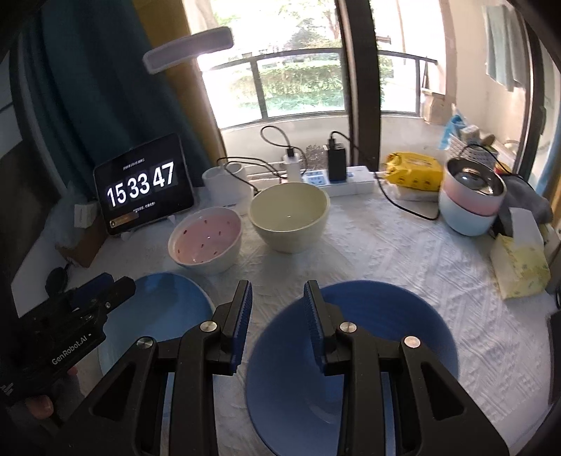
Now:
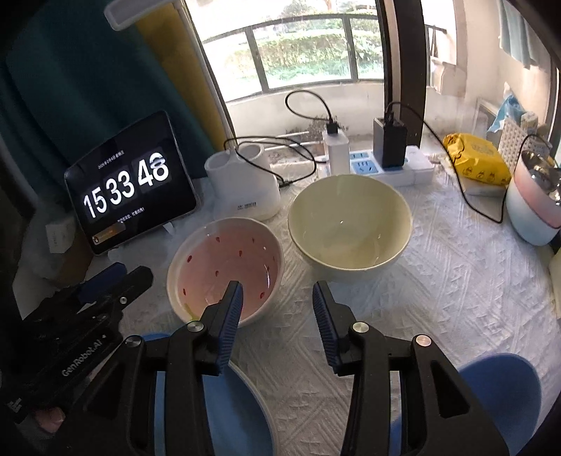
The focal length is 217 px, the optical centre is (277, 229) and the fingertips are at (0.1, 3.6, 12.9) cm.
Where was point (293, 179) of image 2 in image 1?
[264, 189]
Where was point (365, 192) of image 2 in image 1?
[305, 194]
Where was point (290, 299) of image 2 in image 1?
[248, 262]
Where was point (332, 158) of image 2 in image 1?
[288, 173]
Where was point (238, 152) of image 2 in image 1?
[225, 168]
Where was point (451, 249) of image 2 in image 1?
[377, 236]
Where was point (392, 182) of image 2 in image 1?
[337, 192]
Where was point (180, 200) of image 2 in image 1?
[182, 199]
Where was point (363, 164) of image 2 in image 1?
[316, 179]
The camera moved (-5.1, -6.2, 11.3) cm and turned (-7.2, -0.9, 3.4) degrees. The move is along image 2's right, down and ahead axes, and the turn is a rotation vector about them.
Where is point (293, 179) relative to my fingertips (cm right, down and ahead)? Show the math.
Same point in image 1: (264, 189)
Lens distortion: small
With the camera's turn undone = (264, 189) rotated by (7.2, 0.9, -3.4) degrees = (264, 161)
Disparity in x = 264 - 293 = -29 px
Pixels from centre = 264 - 277 = -13 px
Depth = (focal length × move right - pixels from centre × move ahead) / disparity = (217 × (-5.1) - (-13) × 11.3) / (-29) = (-1106.7 - (-146.9)) / (-29) = -959.8 / (-29) = 33.1 cm
Right of the camera ≈ 2.5 cm
Down from the camera ≈ -7.8 cm
From the fingertips = (right, down, depth) - fingertips = (2.5, -7.8, 33.1) - (0.1, 3.6, 12.9) = (2.4, -11.4, 20.2) cm
Between the fingers? no
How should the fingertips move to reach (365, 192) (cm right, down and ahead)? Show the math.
Same point in image 1: (305, 194)
Lens distortion: too large to triangulate
Depth ≈ 22.3 cm
Right of the camera ≈ 9.8 cm
Down from the camera ≈ -4.1 cm
From the fingertips = (right, down, depth) - fingertips = (9.8, -4.1, 22.3) - (0.1, 3.6, 12.9) = (9.7, -7.7, 9.4) cm
Between the fingers? no
